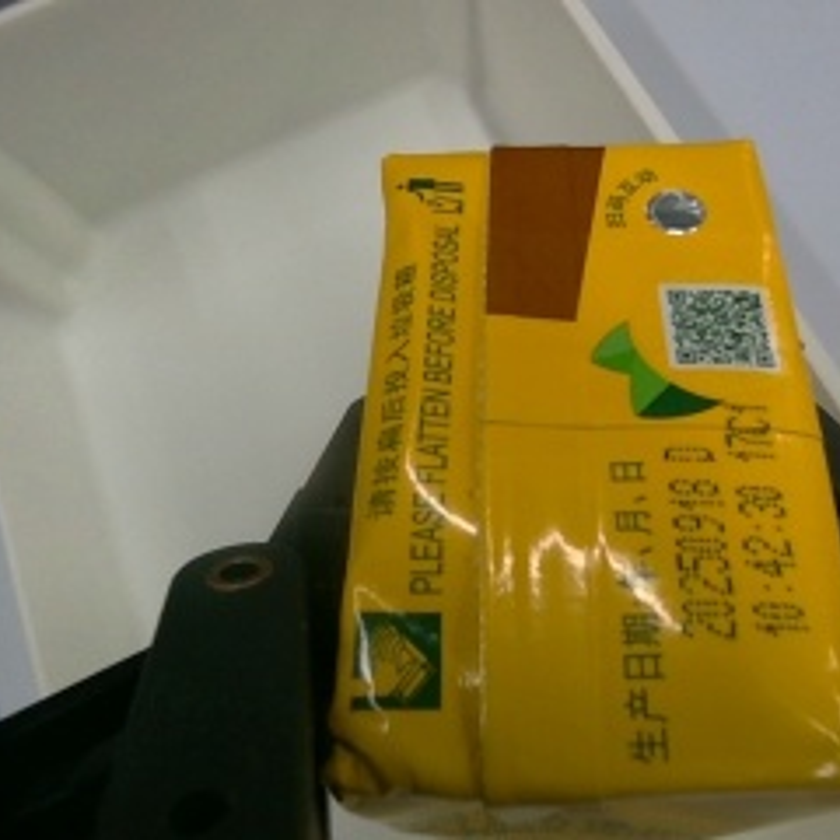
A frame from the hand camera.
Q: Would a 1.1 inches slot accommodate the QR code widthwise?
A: yes
